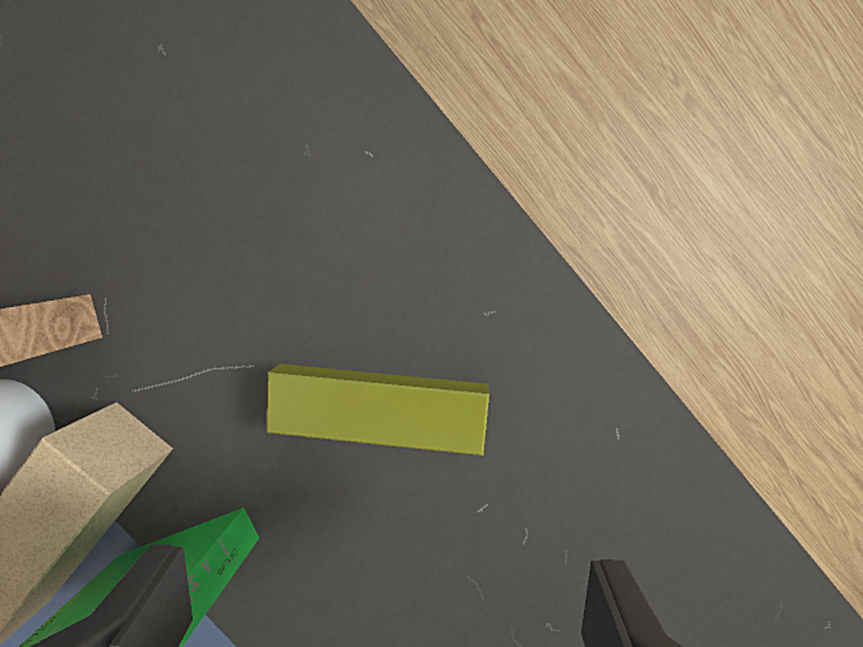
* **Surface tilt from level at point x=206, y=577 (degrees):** 90
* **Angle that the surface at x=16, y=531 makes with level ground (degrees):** 0
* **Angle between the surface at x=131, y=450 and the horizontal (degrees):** 90
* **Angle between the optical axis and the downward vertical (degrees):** 11
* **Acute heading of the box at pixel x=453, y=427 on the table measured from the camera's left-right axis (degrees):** 4
